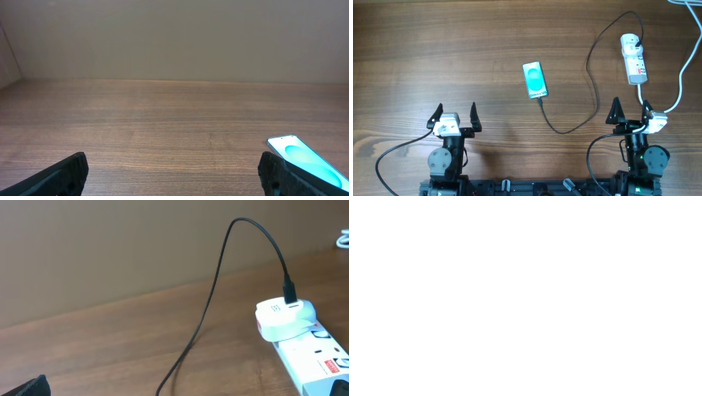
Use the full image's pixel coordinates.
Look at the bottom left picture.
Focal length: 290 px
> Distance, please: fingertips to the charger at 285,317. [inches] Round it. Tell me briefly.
Looks like 11 in.
